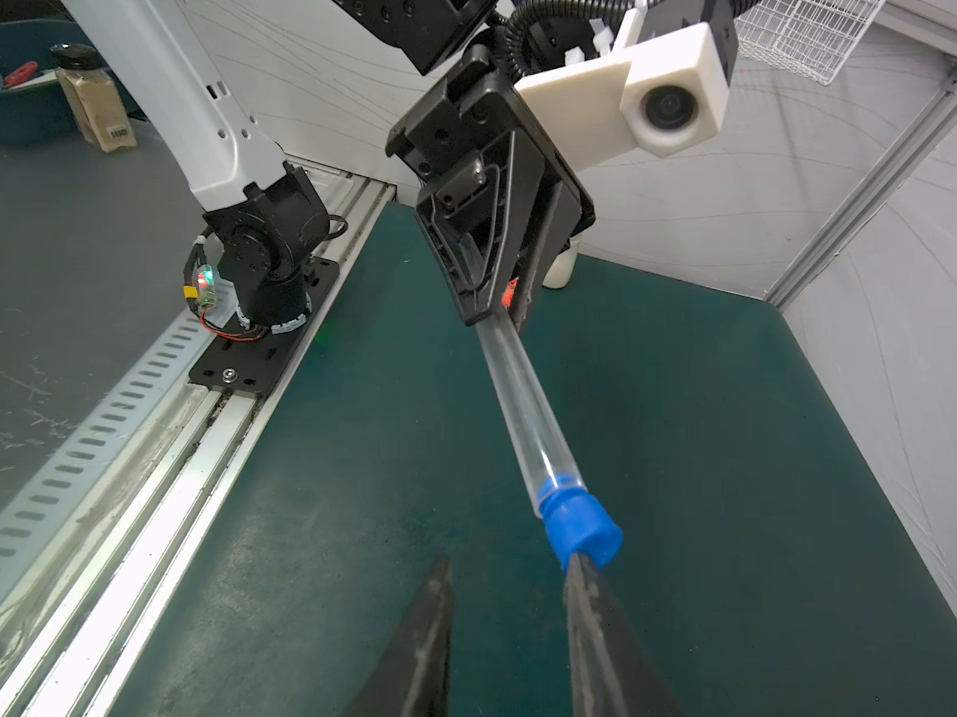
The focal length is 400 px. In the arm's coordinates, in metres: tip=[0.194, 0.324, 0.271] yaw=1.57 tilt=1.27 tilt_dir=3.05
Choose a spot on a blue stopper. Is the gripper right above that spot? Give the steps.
Blue stopper: at (579, 527)
Where the gripper would land: (393, 713)
Error right in the image ≈ 0.014 m
Error up in the image ≈ 0.008 m
Image right, in the arm's axes = (cos(yaw), sin(yaw)) = (cos(1.57), sin(1.57)) = (0.001, 1.000)
Image up, in the arm's axes = (-sin(yaw), cos(yaw)) = (-1.000, 0.001)
Move = error right × image right + error up × image up = 0.014 × (0.001, 1.000) + 0.008 × (-1.000, 0.001) = (-0.008, 0.014) m
New position = tip + move = (0.194, 0.324) + (-0.008, 0.014) = (0.186, 0.338) m
Distance to move = √((-0.008)² + 0.014²) = 0.016 m
Lined up (within 0.02 m)? 0.016 < 0.02, so yes
